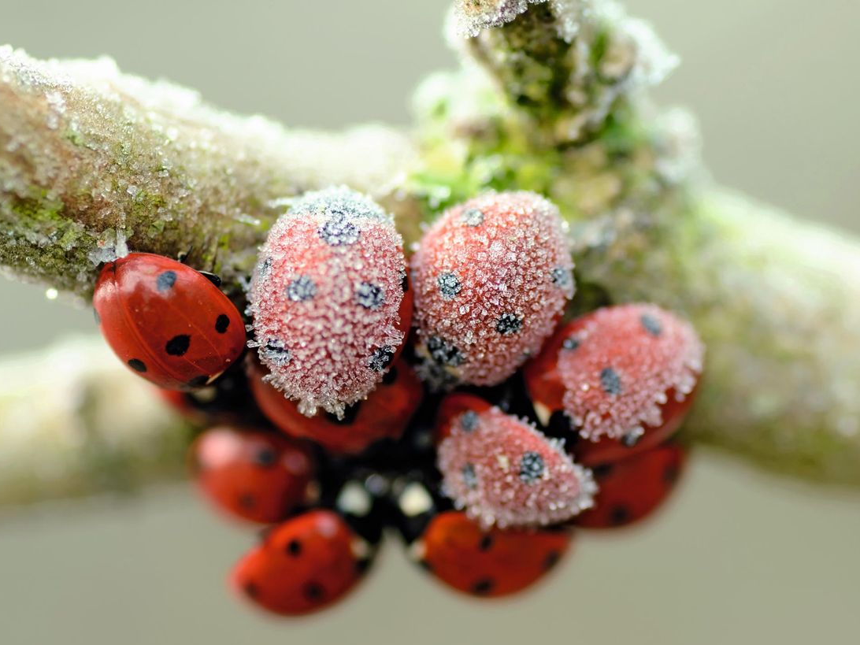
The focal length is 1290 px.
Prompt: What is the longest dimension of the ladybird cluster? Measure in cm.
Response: 1.9 cm

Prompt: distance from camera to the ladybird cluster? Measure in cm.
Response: 4.6 cm

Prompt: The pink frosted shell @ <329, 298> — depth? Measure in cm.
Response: 3.8 cm

